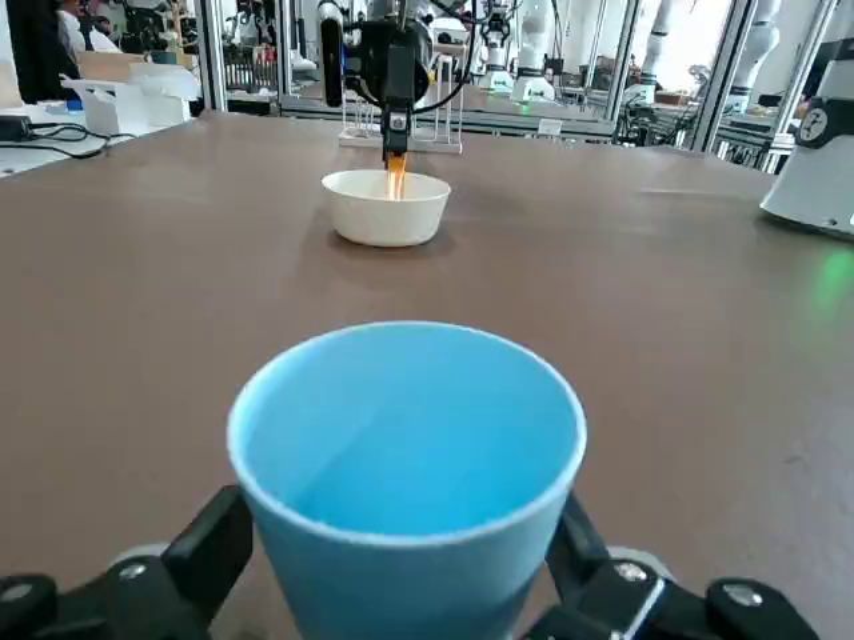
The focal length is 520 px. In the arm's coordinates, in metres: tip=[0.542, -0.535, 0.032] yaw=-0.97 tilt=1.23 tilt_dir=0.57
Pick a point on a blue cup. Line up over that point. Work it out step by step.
Blue cup: at (407, 495)
Where the gripper would land: (401, 495)
Offset right in the picture ≈ 0.002 m
Offset up in the picture ≈ 0.000 m
Picture right, in the arm's axes = (cos(yaw), sin(yaw)) = (cos(-0.97), sin(-0.97)) = (0.565, -0.825)
Picture up, in the arm's axes = (-sin(yaw), cos(yaw)) = (0.825, 0.565)
Move = offset right × picture right + offset up × picture up = 0.002 × (0.565, -0.825) + 0.000 × (0.825, 0.565) = (0.001, -0.002) m
New position = tip + move = (0.542, -0.535) + (0.001, -0.002) = (0.543, -0.537) m
Length of the move = √(0.001² + (-0.002)²) = 0.002 m
Already lined up (within 0.02 m)? 0.002 < 0.02, so yes
